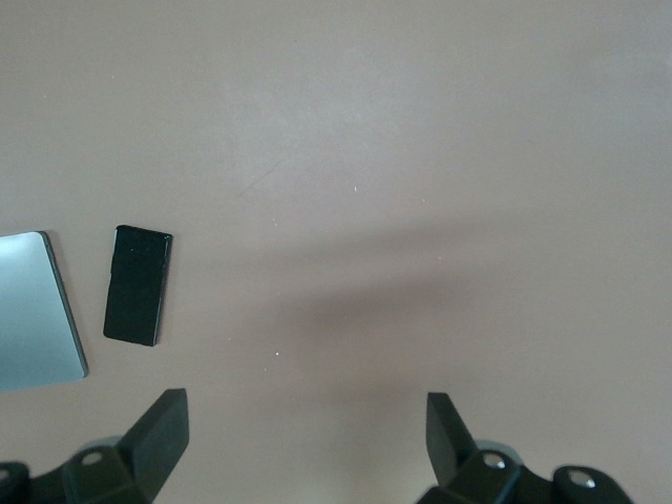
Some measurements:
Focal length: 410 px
distance from camera to the surface at [32, 366] (cm) = 56
camera range to the surface at [609, 250] (cm) = 54
the surface at [215, 117] z distance from camera (cm) = 51
real distance the surface at [86, 411] to the surface at [508, 239] (cm) = 64
measured depth of the surface at [504, 240] (cm) = 54
true distance the surface at [223, 389] to the surface at [215, 117] (cm) = 37
the surface at [504, 240]–the surface at [32, 366] distance (cm) = 67
